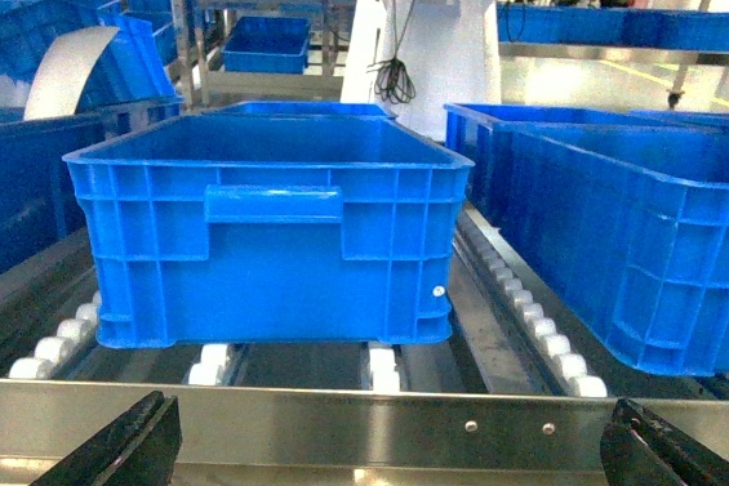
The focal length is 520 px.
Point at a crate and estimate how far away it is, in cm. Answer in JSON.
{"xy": [241, 227], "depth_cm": 41.3}
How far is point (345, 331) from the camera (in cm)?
46.1
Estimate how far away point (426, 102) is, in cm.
160.5
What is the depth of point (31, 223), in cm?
62.4
